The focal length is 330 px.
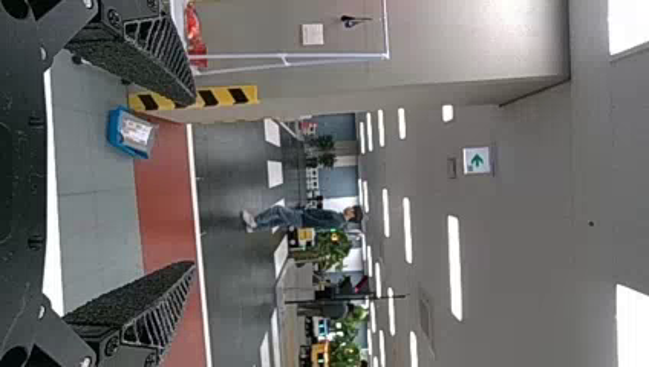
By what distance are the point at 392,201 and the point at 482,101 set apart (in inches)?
202.78

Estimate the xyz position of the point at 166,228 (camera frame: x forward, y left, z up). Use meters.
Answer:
(2.393, 1.149, -0.337)

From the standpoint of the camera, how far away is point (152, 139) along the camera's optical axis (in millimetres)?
2014

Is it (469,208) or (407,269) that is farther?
(407,269)

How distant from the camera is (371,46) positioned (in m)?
1.982

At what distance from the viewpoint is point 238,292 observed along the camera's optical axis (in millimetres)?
4060

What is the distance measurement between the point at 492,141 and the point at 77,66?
9.989ft

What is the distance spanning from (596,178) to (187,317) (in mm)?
2944

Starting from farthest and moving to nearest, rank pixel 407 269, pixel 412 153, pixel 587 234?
pixel 407 269
pixel 412 153
pixel 587 234

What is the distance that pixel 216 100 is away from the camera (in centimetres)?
204.0

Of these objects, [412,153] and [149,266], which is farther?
[412,153]

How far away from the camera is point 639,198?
1592 mm

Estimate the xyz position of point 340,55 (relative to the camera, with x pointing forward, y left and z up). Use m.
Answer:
(1.744, -0.084, 0.667)

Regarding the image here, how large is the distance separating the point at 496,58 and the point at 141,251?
2477 millimetres

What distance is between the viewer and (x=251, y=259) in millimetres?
4860

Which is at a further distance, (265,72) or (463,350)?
(463,350)

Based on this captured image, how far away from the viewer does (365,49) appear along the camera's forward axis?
6.518ft

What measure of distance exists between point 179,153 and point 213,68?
3.341 feet

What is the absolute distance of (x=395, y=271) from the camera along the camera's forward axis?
7.646m

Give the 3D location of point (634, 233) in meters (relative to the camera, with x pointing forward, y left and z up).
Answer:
(1.621, -1.529, -0.253)

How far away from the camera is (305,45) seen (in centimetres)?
199.0

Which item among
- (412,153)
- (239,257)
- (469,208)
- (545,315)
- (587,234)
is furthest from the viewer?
(412,153)

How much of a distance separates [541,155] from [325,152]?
352.57 inches
